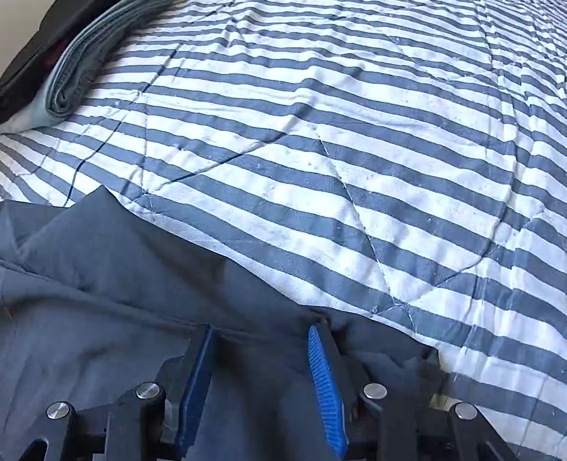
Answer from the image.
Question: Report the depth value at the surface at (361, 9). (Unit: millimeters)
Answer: The camera is 213 millimeters from the surface at (361, 9).

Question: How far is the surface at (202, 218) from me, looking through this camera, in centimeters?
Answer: I'd say 15.2 centimeters.

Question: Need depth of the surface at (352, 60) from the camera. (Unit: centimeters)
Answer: About 17.9 centimeters from the camera.

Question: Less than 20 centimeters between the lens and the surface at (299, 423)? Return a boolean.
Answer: true

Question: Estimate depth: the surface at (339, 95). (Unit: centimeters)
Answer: 16.7 centimeters, roughly.

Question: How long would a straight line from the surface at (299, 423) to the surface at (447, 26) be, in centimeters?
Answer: That's roughly 28.7 centimeters.

